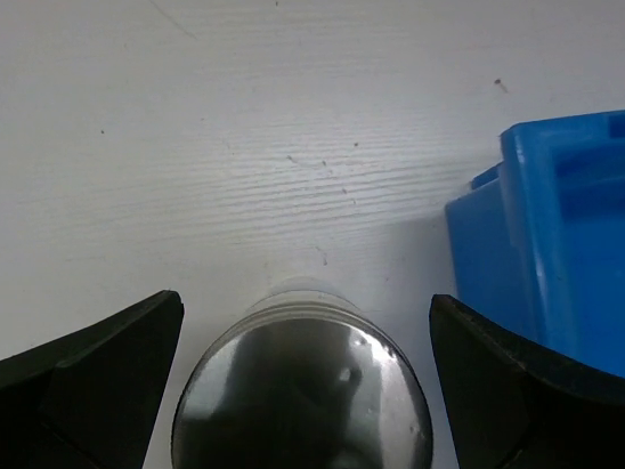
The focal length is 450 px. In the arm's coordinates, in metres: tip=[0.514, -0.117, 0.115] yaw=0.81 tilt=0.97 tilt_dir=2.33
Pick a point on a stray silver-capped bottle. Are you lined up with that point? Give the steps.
Stray silver-capped bottle: at (302, 426)
Going straight down, the gripper lands at: (302, 303)
Offset right in the picture ≈ -0.001 m
Offset up in the picture ≈ -0.025 m
Picture right, in the arm's axes = (cos(yaw), sin(yaw)) = (cos(0.81), sin(0.81)) = (0.689, 0.724)
Picture up, in the arm's axes = (-sin(yaw), cos(yaw)) = (-0.724, 0.689)
Move = offset right × picture right + offset up × picture up = -0.001 × (0.689, 0.724) + (-0.025) × (-0.724, 0.689) = (0.017, -0.018) m
Target = tip + move = (0.514, -0.117) + (0.017, -0.018) = (0.531, -0.135) m
Distance to move = √(0.017² + (-0.018)²) = 0.025 m
Lined up (within 0.02 m)? 0.025 ≥ 0.02, so no
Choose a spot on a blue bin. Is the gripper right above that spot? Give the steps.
Blue bin: at (601, 226)
Going straight down, the gripper lands at: (302, 303)
Offset right in the picture ≈ 0.171 m
Offset up in the picture ≈ 0.040 m
Picture right, in the arm's axes = (cos(yaw), sin(yaw)) = (cos(0.81), sin(0.81)) = (0.689, 0.724)
Picture up, in the arm's axes = (-sin(yaw), cos(yaw)) = (-0.724, 0.689)
Move = offset right × picture right + offset up × picture up = 0.171 × (0.689, 0.724) + 0.040 × (-0.724, 0.689) = (0.089, 0.151) m
Target = tip + move = (0.514, -0.117) + (0.089, 0.151) = (0.603, 0.034) m
Distance to move = √(0.089² + 0.151²) = 0.175 m
Lined up (within 0.02 m)? 0.175 ≥ 0.02, so no
